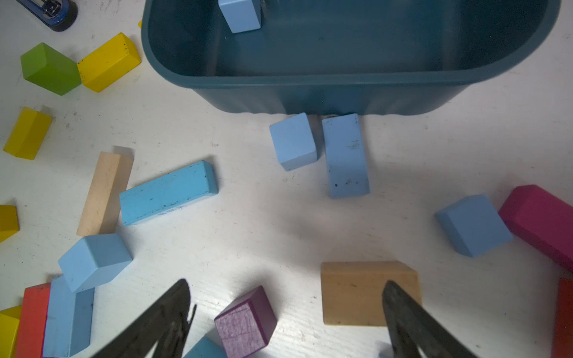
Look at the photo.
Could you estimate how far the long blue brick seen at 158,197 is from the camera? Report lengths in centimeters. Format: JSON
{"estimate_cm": 17.6}
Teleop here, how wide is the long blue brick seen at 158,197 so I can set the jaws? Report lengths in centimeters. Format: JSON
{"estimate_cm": 3.0}
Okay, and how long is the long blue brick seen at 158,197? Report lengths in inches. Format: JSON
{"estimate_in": 3.5}
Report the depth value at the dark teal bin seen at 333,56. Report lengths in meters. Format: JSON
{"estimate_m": 0.183}
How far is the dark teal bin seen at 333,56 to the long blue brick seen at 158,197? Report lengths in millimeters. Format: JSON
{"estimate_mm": 195}
